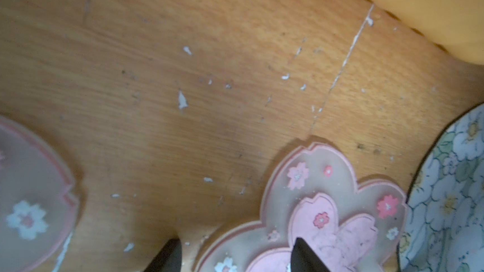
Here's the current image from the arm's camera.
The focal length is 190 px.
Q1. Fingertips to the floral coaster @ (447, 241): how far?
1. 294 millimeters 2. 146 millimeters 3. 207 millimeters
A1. 3

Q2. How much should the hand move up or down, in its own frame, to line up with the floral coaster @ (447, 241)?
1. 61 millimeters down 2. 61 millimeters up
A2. 1

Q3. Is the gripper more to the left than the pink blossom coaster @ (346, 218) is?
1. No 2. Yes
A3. 2

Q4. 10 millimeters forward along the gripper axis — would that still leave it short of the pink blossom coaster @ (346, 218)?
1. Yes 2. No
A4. 1

